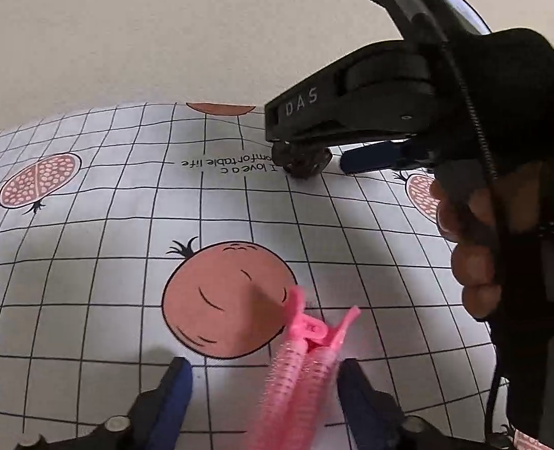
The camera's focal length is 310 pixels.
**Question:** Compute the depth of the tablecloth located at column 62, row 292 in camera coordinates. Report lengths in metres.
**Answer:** about 0.131 m

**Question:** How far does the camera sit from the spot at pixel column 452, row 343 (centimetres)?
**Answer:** about 15.1 cm

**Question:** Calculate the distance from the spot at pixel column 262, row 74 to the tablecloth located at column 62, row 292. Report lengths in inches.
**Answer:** about 11.1 in

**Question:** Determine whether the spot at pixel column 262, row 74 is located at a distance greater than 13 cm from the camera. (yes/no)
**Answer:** yes

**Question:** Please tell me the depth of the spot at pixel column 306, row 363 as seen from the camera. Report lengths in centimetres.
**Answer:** about 11.8 cm

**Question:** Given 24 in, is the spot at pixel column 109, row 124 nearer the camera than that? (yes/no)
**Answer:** yes

